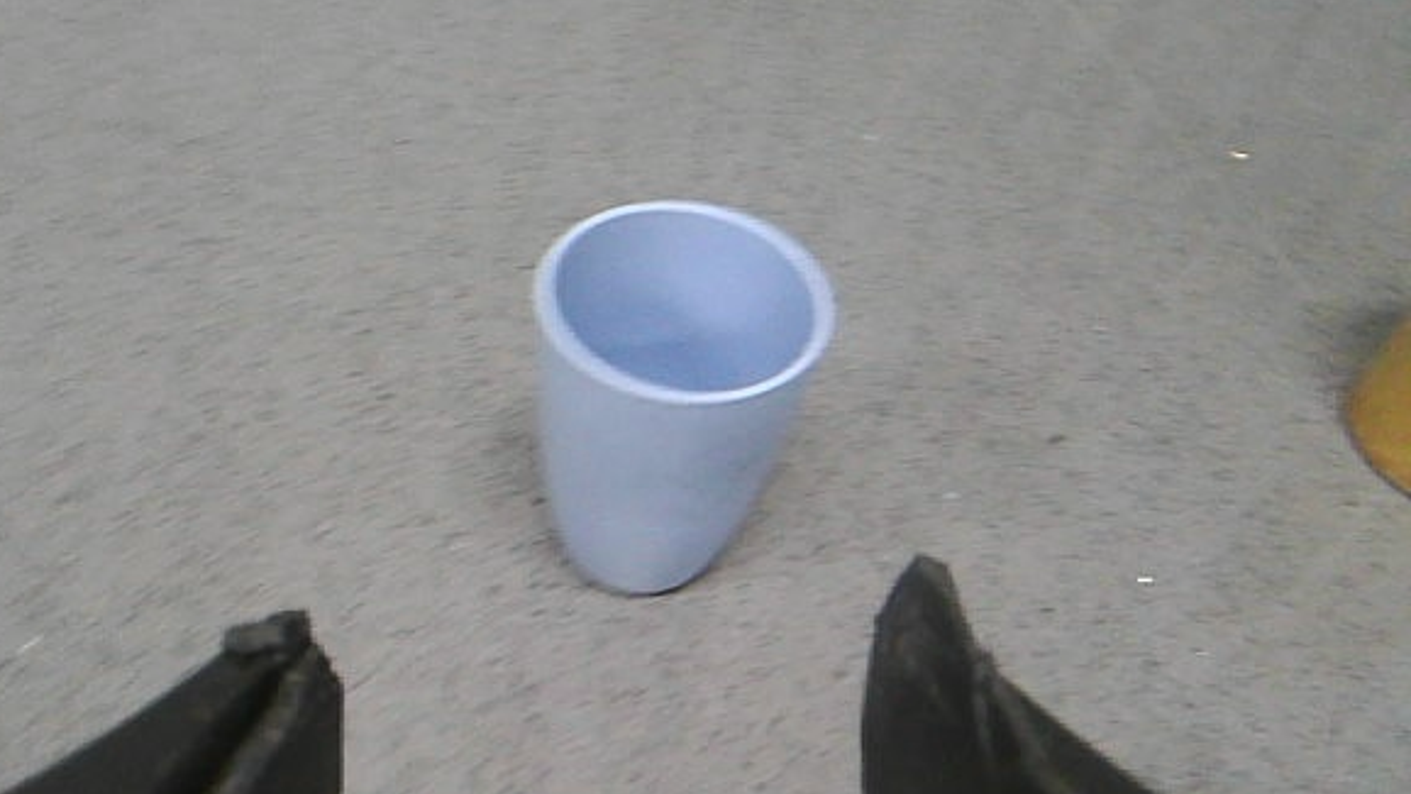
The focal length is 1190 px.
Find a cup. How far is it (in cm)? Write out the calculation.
Pixel: (687, 316)
Endpoints: (680, 200), (694, 574)
Apparent span = √((694 - 680)² + (574 - 200)²) = 374 px
Physical span ≈ 11.4 cm
Distance from the camera = focal length × physical span / apparent span = 1190 × 11.4 / 374 = 36.3 cm
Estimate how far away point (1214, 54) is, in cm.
65.1
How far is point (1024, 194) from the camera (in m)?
0.549
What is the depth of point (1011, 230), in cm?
53.0
